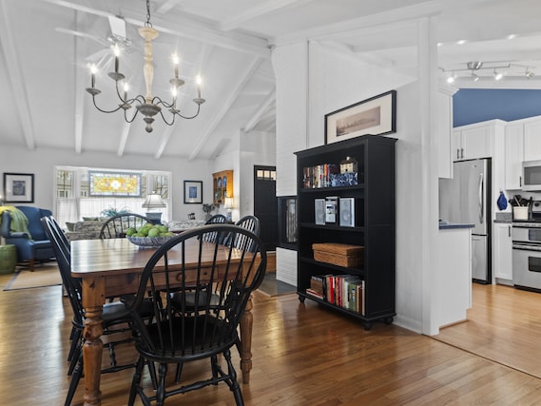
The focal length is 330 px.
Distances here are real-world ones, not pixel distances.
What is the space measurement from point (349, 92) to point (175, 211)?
6360 mm

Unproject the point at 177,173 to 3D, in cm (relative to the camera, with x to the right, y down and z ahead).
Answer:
(-254, -80, 895)

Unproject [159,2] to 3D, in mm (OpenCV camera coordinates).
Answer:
(-1355, -2445, 4002)

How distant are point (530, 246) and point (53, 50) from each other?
713cm

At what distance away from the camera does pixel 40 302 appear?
3.66 meters

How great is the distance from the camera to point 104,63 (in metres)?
5.13

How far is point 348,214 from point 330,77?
184cm

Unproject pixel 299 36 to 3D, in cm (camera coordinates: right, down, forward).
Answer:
(39, -218, 431)

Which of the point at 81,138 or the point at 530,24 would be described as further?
the point at 81,138

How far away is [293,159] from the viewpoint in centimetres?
449

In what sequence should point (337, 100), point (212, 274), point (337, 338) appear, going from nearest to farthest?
point (212, 274)
point (337, 338)
point (337, 100)

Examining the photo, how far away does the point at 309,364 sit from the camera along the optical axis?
2.25 m

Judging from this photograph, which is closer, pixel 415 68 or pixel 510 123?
pixel 415 68

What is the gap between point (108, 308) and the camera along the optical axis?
2.02m

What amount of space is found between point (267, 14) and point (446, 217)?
3779mm

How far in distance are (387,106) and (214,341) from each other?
2.64 metres

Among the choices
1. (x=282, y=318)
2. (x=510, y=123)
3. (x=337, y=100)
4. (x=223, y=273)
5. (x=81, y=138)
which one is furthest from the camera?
(x=81, y=138)

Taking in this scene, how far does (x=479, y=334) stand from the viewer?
2789 millimetres

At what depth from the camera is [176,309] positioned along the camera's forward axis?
2.15 meters

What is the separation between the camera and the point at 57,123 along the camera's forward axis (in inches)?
260

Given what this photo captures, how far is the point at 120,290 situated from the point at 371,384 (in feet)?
5.12

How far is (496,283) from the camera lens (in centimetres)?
461

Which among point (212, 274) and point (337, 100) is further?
point (337, 100)
